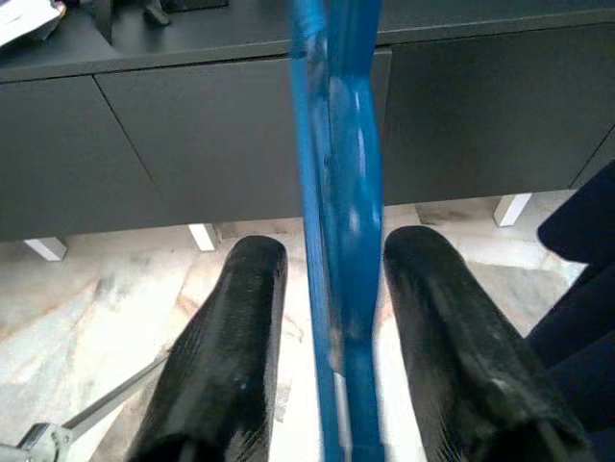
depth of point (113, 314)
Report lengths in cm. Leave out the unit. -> 88.0
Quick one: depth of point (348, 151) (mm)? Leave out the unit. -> 82
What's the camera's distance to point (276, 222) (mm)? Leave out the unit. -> 993
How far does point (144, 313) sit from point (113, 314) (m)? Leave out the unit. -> 0.072
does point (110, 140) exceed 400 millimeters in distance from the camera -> Yep
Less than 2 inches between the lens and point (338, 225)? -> Nope
